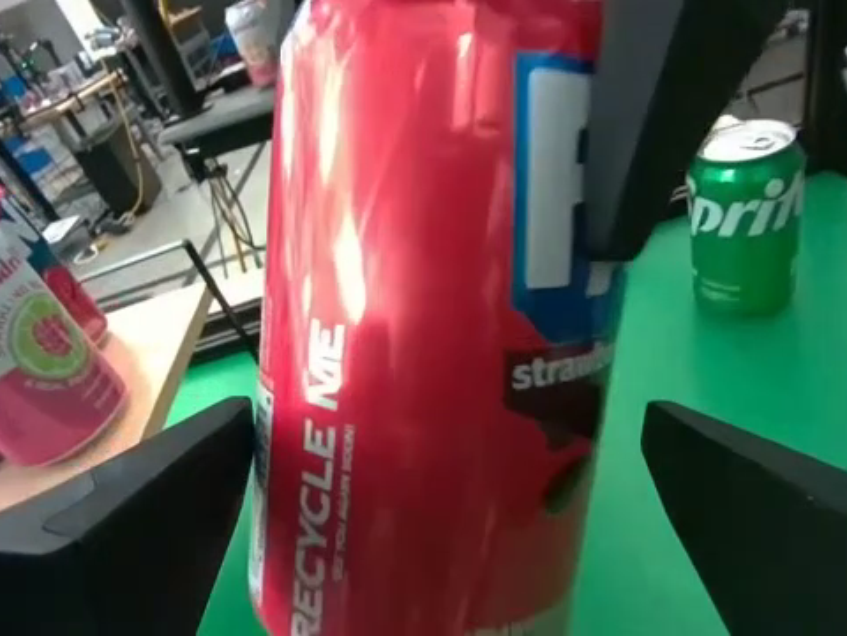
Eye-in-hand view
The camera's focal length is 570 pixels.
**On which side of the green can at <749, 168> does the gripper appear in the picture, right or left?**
left

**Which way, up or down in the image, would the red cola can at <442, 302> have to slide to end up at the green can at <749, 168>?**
up

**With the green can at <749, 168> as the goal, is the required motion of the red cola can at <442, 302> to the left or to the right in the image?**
right

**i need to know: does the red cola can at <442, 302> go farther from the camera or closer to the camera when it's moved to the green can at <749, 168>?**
farther

